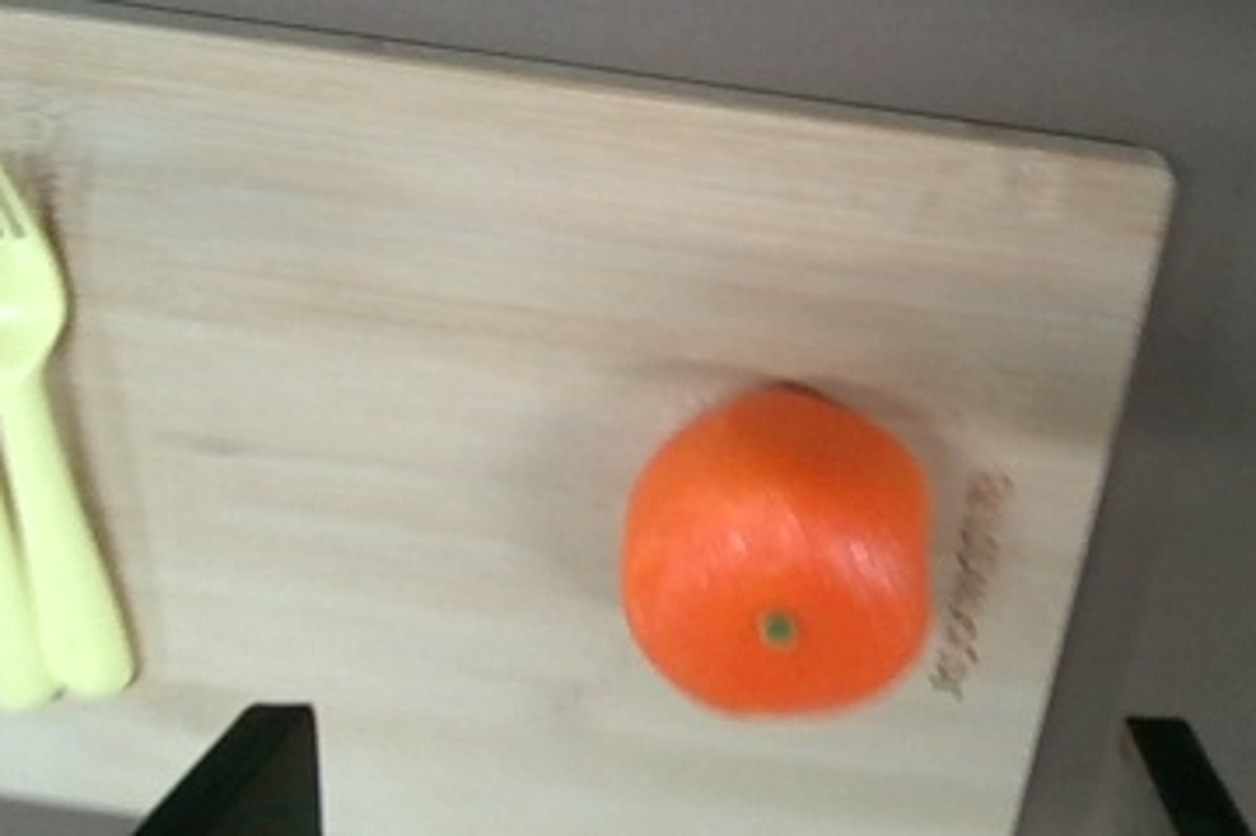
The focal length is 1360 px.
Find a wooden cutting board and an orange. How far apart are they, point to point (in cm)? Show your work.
Wooden cutting board: at (411, 295), depth ≈ 32.6 cm
Orange: at (774, 526), depth ≈ 28.4 cm
Gap in the image plane ≈ 10.0 cm
Depth gap = 32.6 - 28.4 = 4.2 cm
Straight-line distance = sqrt(gap in the image plane^2 + depth gap^2) = sqrt(10.0^2 + 4.2^2) = 10.8 cm
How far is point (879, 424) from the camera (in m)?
0.334
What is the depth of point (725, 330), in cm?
32.6
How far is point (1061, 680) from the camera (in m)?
0.377
